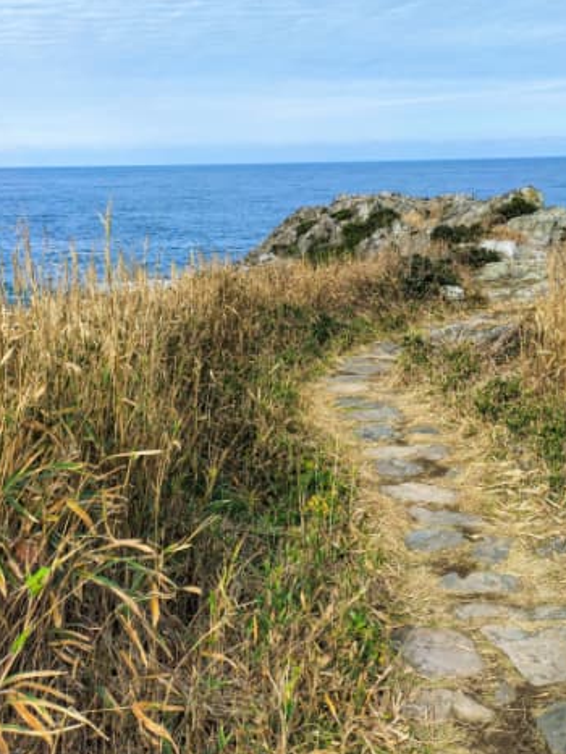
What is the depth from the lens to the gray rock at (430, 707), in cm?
302.9
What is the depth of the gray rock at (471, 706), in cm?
303.1
